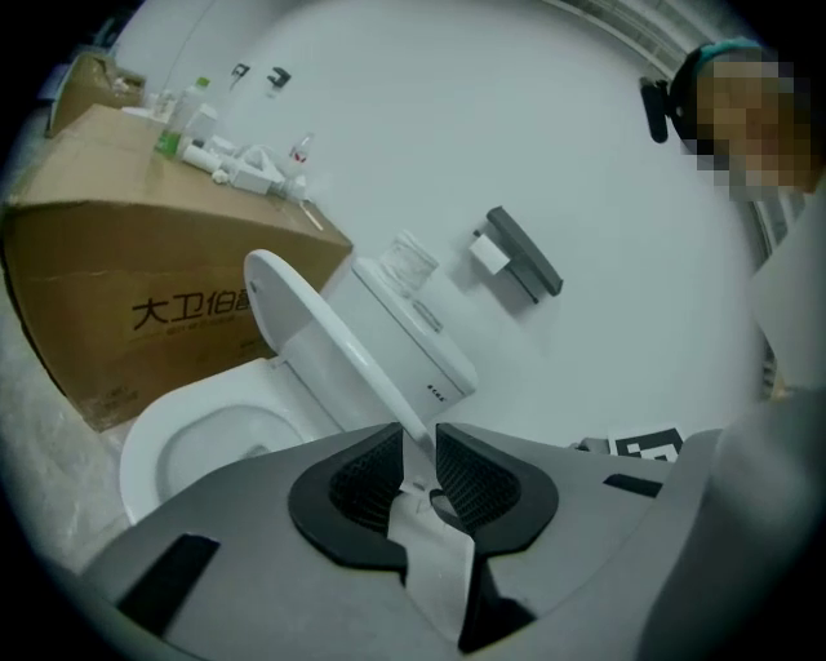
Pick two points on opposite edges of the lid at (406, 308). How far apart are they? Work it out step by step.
Real size ≈ 34.2 cm
Edge pixels: (362, 258), (477, 388)
Size in the image = √((477 - 362)² + (388 - 258)²) = 174 px
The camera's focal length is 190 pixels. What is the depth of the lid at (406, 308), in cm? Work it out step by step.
Distance from the camera = focal length · real size / size in the image = 190 · 34.2 / 174 = 37.3 cm
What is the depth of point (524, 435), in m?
0.631
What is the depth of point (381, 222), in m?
0.603
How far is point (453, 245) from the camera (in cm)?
57.1
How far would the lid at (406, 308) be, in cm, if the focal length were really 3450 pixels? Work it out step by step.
Distance from the camera = focal length · real size / size in the image = 3450 · 34.2 / 174 = 678.1 cm
